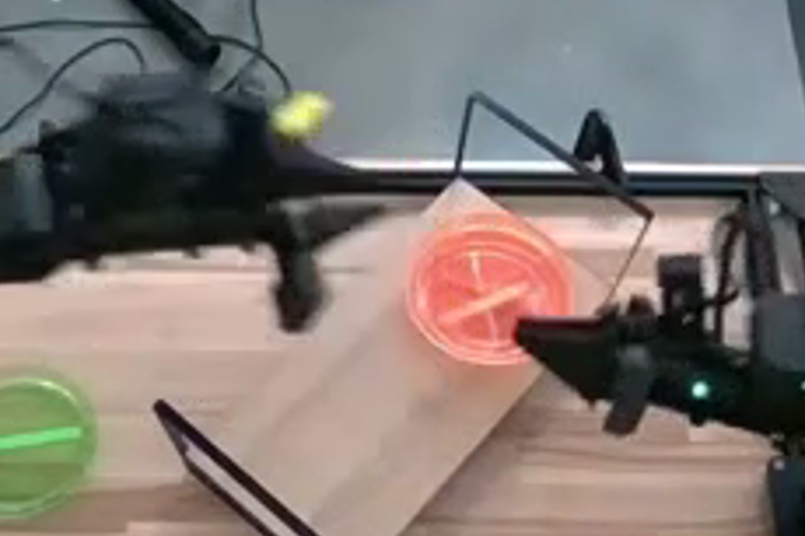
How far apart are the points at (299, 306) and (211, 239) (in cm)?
7.8
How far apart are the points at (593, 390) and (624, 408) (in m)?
0.051
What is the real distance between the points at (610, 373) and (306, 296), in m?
0.224
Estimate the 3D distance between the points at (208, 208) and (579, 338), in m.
0.277
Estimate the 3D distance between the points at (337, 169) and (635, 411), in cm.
26.2
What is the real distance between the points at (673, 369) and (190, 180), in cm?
35.8
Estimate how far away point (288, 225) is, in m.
0.742
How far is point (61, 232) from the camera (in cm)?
67.5
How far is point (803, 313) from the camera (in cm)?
71.0
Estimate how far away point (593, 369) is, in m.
0.797
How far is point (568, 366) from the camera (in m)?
0.800
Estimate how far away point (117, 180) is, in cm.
67.1
